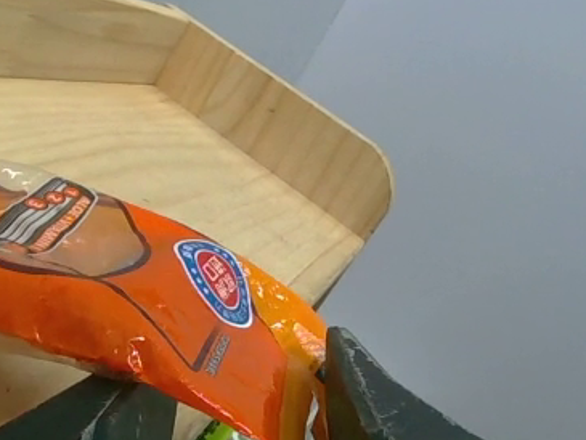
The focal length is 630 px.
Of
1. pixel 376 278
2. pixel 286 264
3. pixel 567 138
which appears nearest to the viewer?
pixel 286 264

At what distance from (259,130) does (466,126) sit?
403mm

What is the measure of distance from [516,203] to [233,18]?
1.251 ft

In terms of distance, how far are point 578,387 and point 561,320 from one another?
8.3cm

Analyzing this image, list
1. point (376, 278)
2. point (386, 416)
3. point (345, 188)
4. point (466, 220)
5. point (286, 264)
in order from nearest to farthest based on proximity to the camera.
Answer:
point (386, 416), point (286, 264), point (345, 188), point (466, 220), point (376, 278)

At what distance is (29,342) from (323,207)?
0.31 metres

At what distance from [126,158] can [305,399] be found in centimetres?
20.7

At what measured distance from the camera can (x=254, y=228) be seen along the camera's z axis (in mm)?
320

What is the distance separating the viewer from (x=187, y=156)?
35.4 centimetres

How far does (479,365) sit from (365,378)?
2.354ft

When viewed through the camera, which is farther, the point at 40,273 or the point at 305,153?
the point at 305,153

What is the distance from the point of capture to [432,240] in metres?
0.77

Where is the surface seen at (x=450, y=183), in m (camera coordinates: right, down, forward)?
(0.189, -0.043, 0.757)

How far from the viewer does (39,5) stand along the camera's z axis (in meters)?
0.29

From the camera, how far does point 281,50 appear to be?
2.414 ft

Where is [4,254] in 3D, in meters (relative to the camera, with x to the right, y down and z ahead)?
(-0.055, 0.007, 0.118)

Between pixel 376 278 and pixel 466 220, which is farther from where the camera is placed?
pixel 376 278

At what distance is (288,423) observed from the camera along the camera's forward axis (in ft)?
0.40

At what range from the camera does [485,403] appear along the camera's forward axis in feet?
2.54

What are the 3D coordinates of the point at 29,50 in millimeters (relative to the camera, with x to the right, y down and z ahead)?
(-128, -82, 303)

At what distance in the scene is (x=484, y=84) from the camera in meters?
0.73

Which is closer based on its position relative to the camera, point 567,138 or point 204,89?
point 204,89

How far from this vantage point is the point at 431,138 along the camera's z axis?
75.9 centimetres
